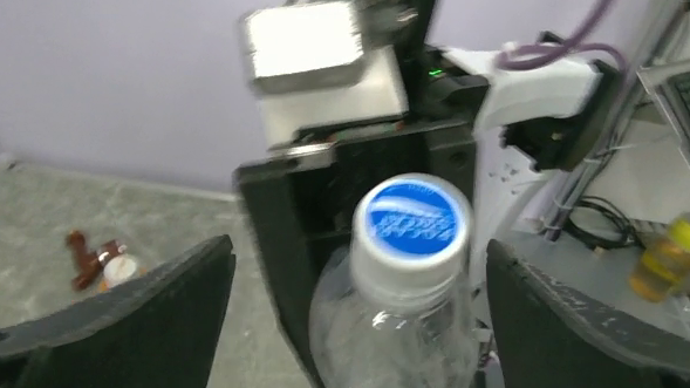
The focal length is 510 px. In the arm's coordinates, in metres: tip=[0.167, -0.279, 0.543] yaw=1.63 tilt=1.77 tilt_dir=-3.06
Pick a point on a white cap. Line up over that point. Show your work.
White cap: pixel (412, 211)
Where the gripper would land: (358, 250)
Error right in the picture ≈ 0.013 m
Error up in the picture ≈ -0.004 m
Picture right, in the arm's axes = (cos(yaw), sin(yaw)) = (cos(1.63), sin(1.63)) = (-0.059, 0.998)
Picture up, in the arm's axes = (-sin(yaw), cos(yaw)) = (-0.998, -0.059)
Move = error right × picture right + error up × picture up = 0.013 × (-0.059, 0.998) + (-0.004) × (-0.998, -0.059) = (0.003, 0.013) m
Goal = tip + move = (0.167, -0.279) + (0.003, 0.013) = (0.170, -0.266) m
Distance to move = √(0.003² + 0.013²) = 0.013 m
Already lined up (within 0.02 m)? 0.013 < 0.02, so yes
